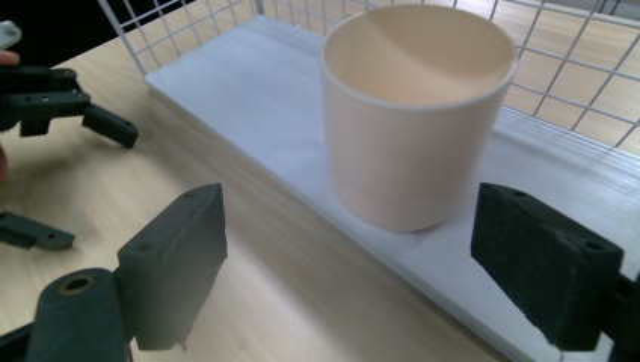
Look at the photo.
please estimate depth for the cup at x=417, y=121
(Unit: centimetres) About 12.2 centimetres
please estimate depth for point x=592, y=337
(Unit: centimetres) About 6.8 centimetres
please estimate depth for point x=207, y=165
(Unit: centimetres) About 25.7 centimetres
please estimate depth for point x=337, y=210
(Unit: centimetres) About 20.1 centimetres
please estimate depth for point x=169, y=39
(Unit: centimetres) About 39.0 centimetres
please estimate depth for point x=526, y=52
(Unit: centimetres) About 30.7 centimetres
